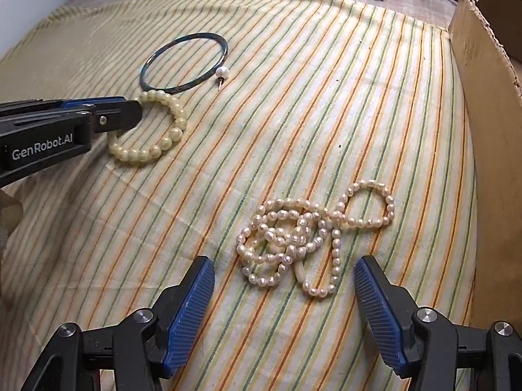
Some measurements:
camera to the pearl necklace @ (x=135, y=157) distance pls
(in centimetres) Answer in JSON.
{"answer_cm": 14.3}

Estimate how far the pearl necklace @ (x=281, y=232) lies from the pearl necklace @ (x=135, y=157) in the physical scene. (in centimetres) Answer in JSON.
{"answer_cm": 9.4}

